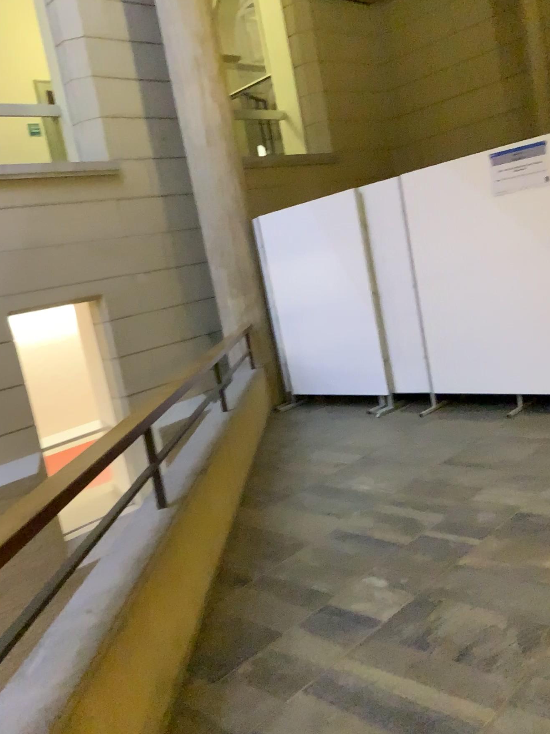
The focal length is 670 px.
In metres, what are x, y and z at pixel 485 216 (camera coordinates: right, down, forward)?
(1.54, -1.10, 4.88)

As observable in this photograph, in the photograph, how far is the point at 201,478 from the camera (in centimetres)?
349

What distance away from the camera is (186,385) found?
12.4 ft

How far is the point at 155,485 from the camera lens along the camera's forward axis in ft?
10.4

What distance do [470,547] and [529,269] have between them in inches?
96.7

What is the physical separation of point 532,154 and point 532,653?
348cm

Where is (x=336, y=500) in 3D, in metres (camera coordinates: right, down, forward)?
(0.36, 0.79, 3.97)

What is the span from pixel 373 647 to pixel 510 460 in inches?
79.5

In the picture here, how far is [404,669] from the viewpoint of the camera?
7.52 ft

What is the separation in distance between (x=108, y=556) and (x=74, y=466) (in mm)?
523

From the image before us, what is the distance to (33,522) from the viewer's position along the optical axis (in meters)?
1.66

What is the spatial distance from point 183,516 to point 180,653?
25.4 inches

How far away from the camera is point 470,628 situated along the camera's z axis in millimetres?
2457

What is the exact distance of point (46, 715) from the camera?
5.30 ft

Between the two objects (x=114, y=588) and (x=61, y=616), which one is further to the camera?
(x=114, y=588)

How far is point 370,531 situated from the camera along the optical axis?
3.46m

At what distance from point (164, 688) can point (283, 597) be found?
778mm

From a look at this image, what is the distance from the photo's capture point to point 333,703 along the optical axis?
2187 millimetres

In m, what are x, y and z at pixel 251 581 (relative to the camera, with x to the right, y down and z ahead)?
(-0.11, 1.01, 3.14)
